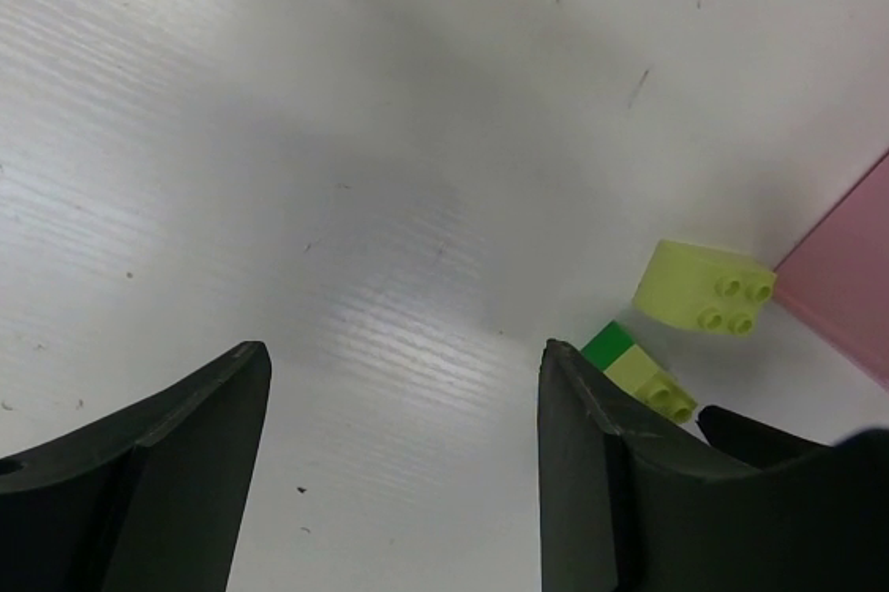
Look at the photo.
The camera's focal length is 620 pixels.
How long is the yellow-green lego seen at (697, 288)?
49 millimetres
The yellow-green lego seen at (697, 288) — how wide is it in reality?
34 millimetres
Work out how far the narrow pink container seen at (843, 280) is from the camera's viewpoint.
248 millimetres
The yellow-green lego seen at (697, 288) from the narrow pink container seen at (843, 280), distance?
59 millimetres
